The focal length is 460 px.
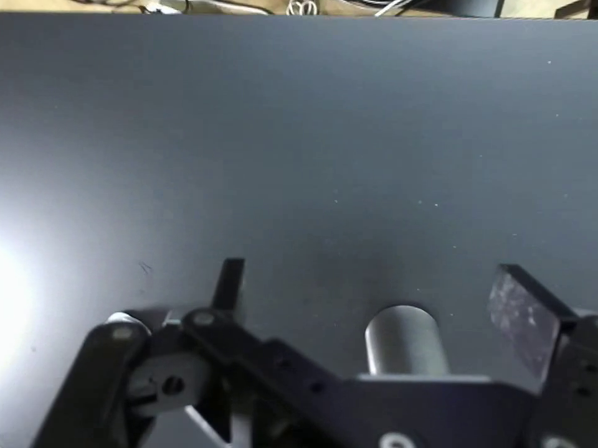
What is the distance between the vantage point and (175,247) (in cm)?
61.5

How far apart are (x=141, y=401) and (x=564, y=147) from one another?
21.82 inches

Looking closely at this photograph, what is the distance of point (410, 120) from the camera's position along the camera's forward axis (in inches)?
21.11

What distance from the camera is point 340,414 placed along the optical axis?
0.075 meters

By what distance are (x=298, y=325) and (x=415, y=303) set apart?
15.9 cm

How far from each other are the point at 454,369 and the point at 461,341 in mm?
44

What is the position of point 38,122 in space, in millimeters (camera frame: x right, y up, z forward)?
(-341, 133, 588)

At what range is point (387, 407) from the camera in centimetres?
7.9

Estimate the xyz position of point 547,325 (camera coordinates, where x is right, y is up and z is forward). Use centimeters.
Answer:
(6.9, -2.8, 13.0)

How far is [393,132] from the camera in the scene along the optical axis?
542 millimetres

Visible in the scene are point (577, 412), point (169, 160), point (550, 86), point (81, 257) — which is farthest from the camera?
point (81, 257)

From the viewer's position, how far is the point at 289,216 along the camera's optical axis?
1.921 ft

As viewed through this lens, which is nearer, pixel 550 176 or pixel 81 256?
pixel 550 176

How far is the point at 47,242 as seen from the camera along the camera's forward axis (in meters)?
0.637

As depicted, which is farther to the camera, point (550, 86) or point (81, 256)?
point (81, 256)

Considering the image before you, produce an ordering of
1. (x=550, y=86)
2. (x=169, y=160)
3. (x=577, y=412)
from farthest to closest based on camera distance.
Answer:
(x=169, y=160), (x=550, y=86), (x=577, y=412)

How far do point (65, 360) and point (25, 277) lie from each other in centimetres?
14.2

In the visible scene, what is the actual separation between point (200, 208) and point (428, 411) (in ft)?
1.748

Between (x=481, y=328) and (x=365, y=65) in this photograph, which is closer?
(x=365, y=65)

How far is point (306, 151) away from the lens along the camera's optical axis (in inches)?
21.99

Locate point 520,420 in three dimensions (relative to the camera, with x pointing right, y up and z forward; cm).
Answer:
(4.1, -3.7, 8.6)

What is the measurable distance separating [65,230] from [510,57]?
600 mm

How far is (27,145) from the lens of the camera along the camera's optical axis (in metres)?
0.599
